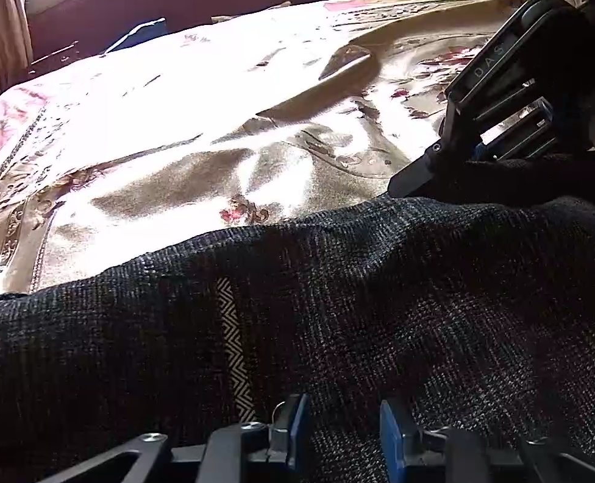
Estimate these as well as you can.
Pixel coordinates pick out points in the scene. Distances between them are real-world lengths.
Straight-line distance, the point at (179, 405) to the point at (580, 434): 13.5 cm.
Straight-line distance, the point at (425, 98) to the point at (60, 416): 35.0 cm.
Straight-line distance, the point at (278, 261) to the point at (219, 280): 2.4 cm.
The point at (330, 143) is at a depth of 31.0 cm.
